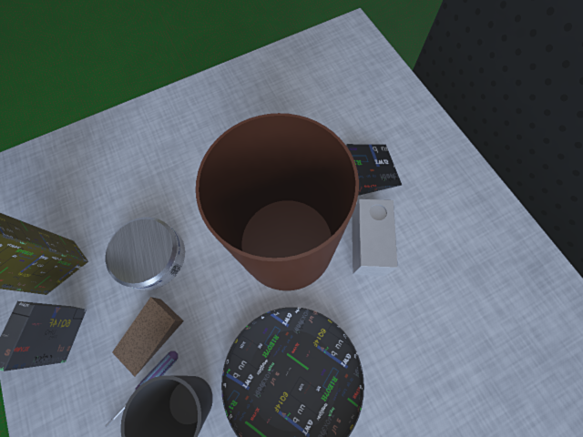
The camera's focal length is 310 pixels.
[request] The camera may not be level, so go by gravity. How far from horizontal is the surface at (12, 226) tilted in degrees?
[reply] 90
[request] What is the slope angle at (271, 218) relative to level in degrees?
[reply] 0
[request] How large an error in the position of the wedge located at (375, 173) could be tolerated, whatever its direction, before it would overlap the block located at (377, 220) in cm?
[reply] 2.8
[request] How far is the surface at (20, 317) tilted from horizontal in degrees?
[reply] 0
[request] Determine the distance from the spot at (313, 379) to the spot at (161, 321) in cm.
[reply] 18.0
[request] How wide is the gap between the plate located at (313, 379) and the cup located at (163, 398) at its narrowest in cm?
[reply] 1.2
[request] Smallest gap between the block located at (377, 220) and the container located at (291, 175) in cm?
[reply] 2.4
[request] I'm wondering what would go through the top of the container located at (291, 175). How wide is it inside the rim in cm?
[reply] 11.4
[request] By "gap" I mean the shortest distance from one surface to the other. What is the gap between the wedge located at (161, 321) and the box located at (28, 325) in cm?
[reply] 4.8
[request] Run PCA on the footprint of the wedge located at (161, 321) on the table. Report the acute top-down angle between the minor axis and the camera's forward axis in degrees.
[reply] 51
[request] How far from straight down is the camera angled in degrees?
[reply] 19
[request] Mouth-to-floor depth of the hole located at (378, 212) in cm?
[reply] 0.3
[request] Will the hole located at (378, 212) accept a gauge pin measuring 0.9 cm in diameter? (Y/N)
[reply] Y
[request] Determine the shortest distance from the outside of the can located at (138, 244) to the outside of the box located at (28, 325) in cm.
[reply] 5.4
